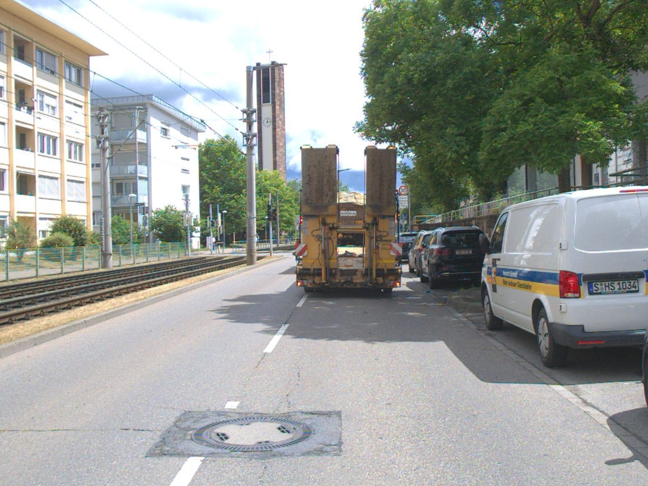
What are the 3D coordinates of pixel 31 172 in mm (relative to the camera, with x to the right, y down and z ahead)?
(-18231, -4196, 46738)

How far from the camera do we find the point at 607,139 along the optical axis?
11.7m

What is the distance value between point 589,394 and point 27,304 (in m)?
15.7

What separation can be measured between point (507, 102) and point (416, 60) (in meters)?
2.49

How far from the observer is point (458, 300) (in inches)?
617

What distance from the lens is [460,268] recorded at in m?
19.8

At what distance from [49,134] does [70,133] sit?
3.01 meters

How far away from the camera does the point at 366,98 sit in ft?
57.4

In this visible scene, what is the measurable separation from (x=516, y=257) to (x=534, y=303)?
1076 mm

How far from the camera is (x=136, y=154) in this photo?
70437 mm

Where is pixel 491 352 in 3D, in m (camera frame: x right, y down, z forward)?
(2.21, 1.37, 9.68)

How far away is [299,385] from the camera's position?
7616mm

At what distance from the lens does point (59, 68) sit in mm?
50885

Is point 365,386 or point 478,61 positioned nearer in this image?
point 365,386

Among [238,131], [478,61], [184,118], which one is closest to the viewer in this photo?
[478,61]

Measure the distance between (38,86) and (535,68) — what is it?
41570 millimetres

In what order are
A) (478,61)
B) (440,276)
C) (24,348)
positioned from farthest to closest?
1. (440,276)
2. (478,61)
3. (24,348)

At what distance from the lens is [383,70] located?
51.4 ft

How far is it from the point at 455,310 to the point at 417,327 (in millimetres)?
2732

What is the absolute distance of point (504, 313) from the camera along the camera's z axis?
10944mm

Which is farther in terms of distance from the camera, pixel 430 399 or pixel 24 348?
pixel 24 348

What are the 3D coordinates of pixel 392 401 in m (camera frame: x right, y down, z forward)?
(0.64, 1.40, 6.90)

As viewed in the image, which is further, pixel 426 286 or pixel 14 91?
pixel 14 91
